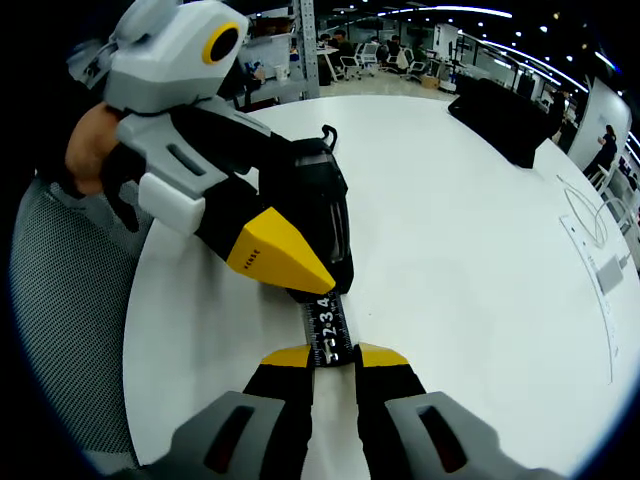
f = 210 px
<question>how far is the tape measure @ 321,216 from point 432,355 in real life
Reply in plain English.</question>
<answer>Taking depth into account, point 432,355 and the tape measure @ 321,216 are 0.113m apart.</answer>
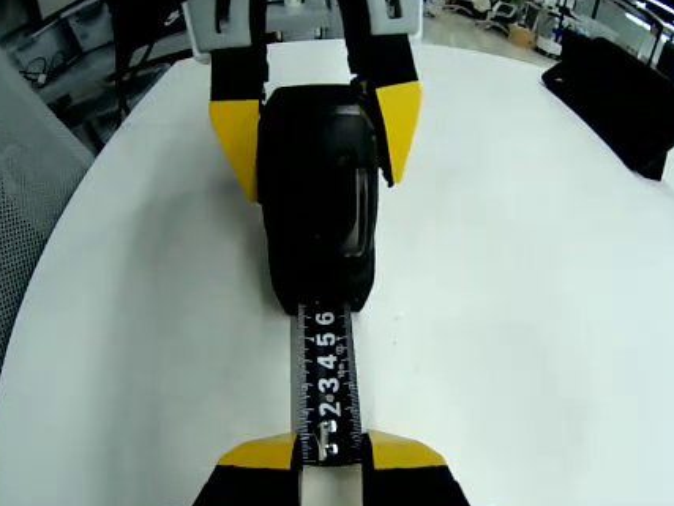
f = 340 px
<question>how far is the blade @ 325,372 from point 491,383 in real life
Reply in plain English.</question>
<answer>Taking depth into account, point 491,383 and the blade @ 325,372 are 0.077m apart.</answer>
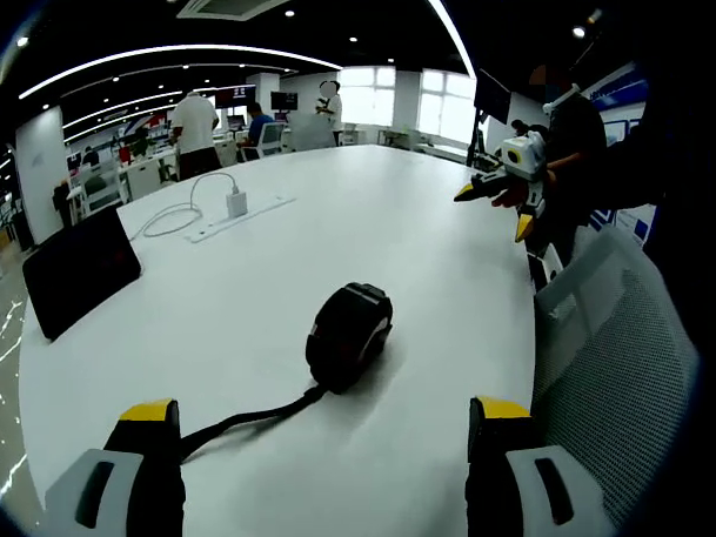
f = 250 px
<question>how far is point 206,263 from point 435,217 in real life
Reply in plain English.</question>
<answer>Taking depth into account, point 435,217 and point 206,263 are 0.507m apart.</answer>
